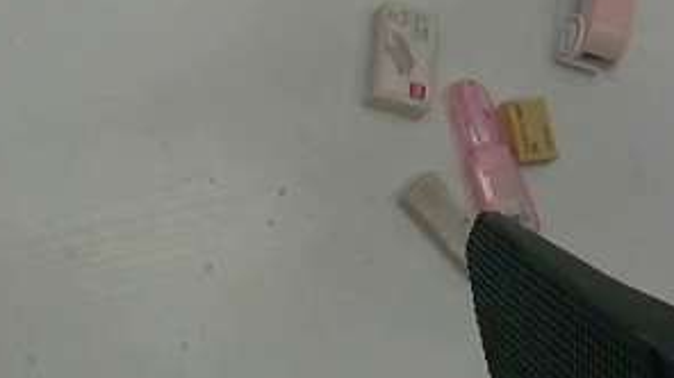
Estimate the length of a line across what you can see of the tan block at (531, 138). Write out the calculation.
Physical span ~ 3.3 cm
Edge pixels: (519, 101), (540, 164)
Span in the image = sqrt((540 - 519)**2 + (164 - 101)**2) = 66 px
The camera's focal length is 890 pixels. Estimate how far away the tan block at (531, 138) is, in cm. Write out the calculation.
Depth = focal length * physical span / span in the image = 890 * 3.3 / 66 = 44.5 cm
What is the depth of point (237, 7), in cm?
44.3
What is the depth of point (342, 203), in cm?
42.2
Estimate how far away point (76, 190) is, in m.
0.40
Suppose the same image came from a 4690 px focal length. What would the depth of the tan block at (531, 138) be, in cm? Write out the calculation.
Depth = focal length * physical span / span in the image = 4690 * 3.3 / 66 = 234.5 cm
